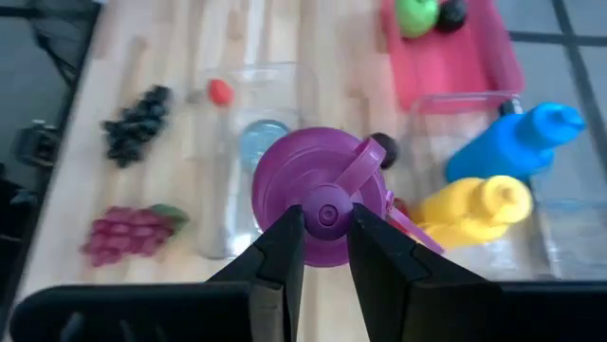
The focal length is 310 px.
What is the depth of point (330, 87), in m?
0.541
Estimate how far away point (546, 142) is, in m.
0.324
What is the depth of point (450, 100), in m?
0.437
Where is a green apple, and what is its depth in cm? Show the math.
Position in the image: (418, 15)
Edges: (396, 19), (436, 19)
Span in the image = 436 - 396 = 40 px
Physical span ~ 7.1 cm
Depth = focal length * physical span / span in the image = 310 * 7.1 / 40 = 55.0 cm
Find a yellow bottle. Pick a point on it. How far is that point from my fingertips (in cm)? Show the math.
Where the fingertips would meet: pixel (332, 222), depth ~ 10.9 cm
Yellow bottle: pixel (467, 215), depth ~ 32.6 cm
Ahead = object depth - fingertip depth = 32.6 - 10.9 = 21.7 cm
Right of the fingertips ~ 16.5 cm
Down from the fingertips ~ 3.0 cm
Straight-line distance = sqrt(ahead**2 + right**2 + down**2) = sqrt(21.7**2 + 16.5**2 + 3.0**2) = 27.4 cm
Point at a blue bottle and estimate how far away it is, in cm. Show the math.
Position in the image: (510, 151)
Edges: (497, 121), (530, 174)
Span in the image = sqrt((530 - 497)**2 + (174 - 121)**2) = 62 px
Physical span ~ 7.4 cm
Depth = focal length * physical span / span in the image = 310 * 7.4 / 62 = 37.0 cm
